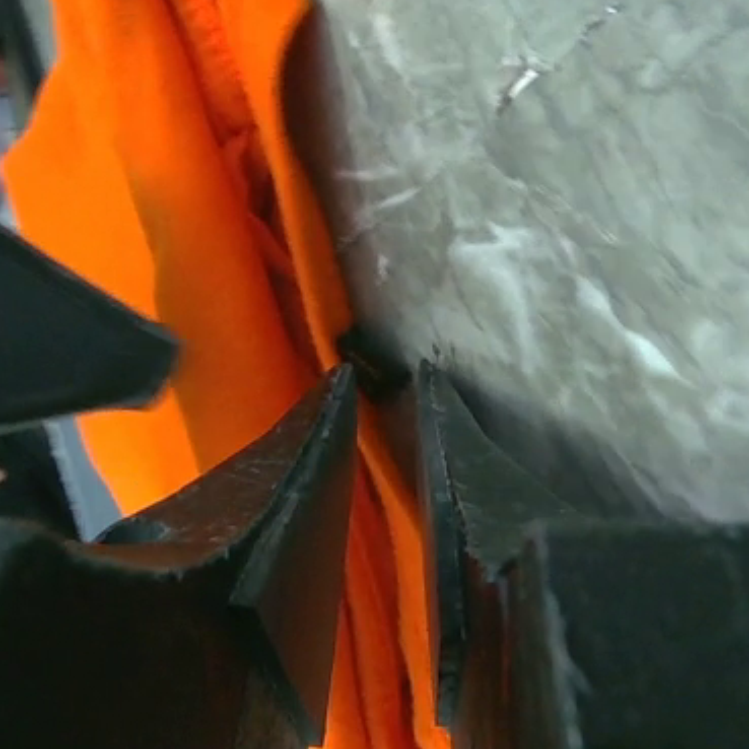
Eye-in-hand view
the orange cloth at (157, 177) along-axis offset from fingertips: 39 millimeters
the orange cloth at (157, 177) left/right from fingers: Left by 47 millimeters
